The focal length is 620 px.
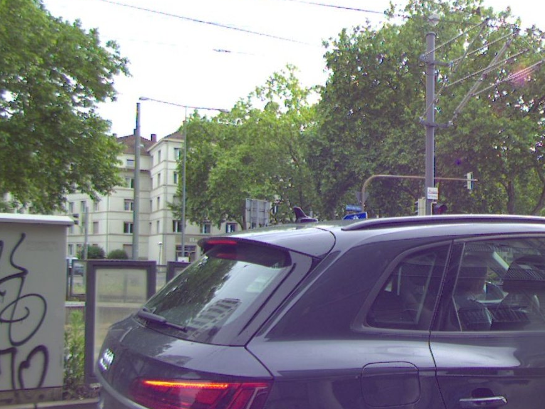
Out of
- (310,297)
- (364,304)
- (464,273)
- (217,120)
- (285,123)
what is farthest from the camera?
(217,120)

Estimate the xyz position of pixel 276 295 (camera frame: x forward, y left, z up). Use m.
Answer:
(2.09, -0.02, -0.29)

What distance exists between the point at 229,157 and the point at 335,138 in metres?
12.5

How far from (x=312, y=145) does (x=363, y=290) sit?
1686 inches

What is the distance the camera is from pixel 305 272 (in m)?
2.24

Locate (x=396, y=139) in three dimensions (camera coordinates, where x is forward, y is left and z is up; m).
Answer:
(43.17, -8.78, 4.41)

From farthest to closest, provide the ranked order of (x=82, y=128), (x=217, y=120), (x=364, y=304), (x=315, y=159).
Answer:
(x=217, y=120)
(x=315, y=159)
(x=82, y=128)
(x=364, y=304)

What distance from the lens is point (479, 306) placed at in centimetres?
348

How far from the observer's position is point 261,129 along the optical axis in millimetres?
60928

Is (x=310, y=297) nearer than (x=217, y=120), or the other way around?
(x=310, y=297)

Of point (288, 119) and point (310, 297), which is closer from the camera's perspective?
point (310, 297)

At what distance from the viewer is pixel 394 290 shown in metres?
2.39

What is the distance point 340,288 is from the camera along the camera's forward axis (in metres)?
2.23

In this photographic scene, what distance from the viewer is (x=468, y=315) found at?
348cm

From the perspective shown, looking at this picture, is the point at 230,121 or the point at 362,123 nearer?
the point at 362,123

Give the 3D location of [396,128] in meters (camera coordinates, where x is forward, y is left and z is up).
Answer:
(43.71, -8.93, 5.25)

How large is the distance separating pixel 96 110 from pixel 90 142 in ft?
5.83

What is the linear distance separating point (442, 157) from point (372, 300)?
121 ft

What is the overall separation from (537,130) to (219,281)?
36.1 m

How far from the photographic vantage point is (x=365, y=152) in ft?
148

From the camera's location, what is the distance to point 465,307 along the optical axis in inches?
135

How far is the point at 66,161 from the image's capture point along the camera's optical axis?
3573 centimetres

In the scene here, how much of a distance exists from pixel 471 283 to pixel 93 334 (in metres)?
2.79
